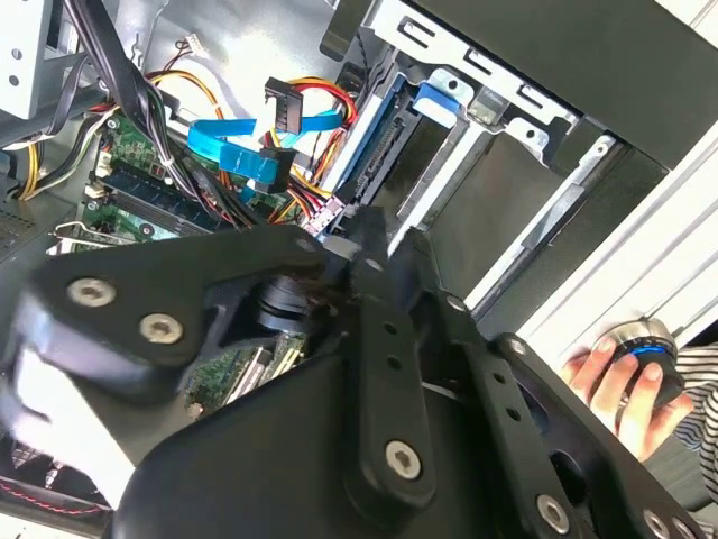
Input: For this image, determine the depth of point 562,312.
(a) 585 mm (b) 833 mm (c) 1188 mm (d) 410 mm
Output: d
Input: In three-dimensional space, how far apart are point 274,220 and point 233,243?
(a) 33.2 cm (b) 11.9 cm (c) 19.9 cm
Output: c
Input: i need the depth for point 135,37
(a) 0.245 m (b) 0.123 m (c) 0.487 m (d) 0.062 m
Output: a
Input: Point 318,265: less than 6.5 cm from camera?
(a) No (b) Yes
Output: a
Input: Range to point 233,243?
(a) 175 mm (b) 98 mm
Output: b
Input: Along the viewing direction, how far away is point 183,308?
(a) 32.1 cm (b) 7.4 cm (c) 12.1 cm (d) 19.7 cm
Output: b
